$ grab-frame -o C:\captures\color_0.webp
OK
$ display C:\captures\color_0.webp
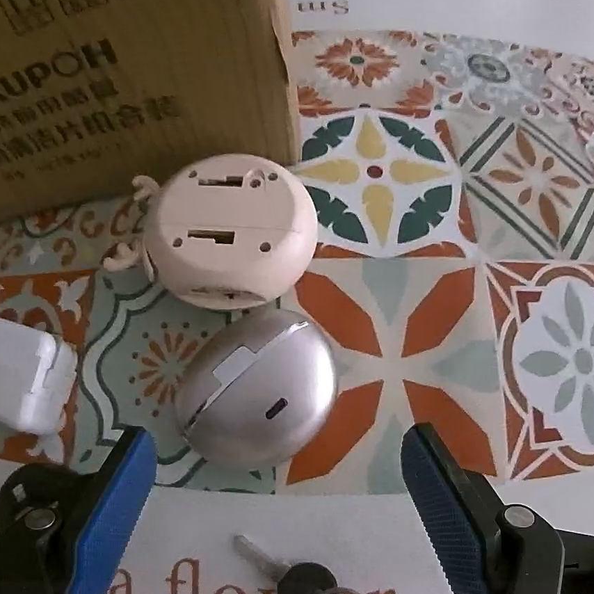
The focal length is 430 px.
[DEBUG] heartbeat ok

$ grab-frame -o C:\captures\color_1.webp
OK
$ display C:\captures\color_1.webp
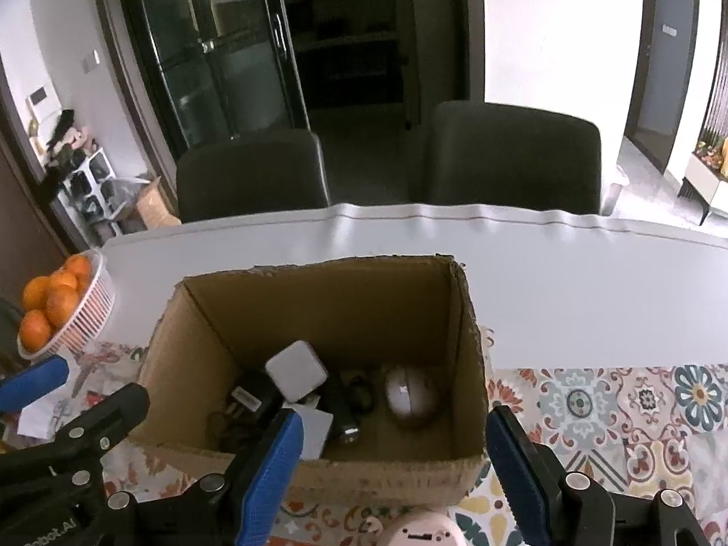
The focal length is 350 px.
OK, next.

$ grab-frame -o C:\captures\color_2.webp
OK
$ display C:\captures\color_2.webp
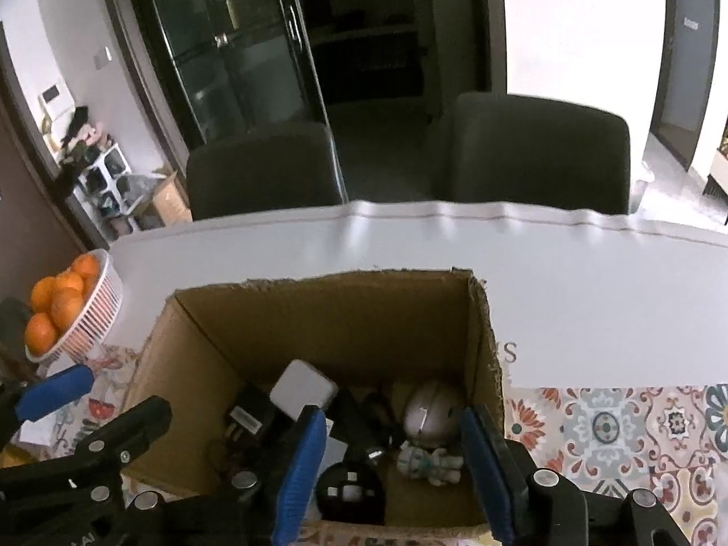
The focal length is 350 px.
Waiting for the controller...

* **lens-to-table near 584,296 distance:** 365 mm
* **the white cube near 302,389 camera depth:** 270 mm
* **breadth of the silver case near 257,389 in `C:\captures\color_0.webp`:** 61 mm
